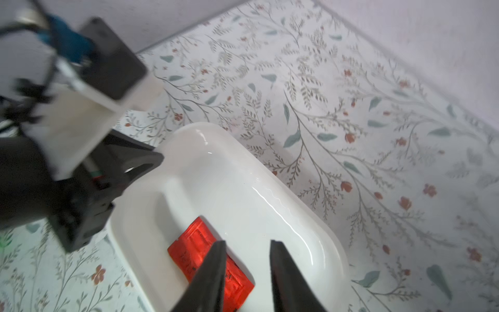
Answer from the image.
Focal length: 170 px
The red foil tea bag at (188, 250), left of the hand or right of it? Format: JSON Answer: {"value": "left"}
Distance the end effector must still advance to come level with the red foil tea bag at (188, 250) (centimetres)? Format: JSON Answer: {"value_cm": 8.3}
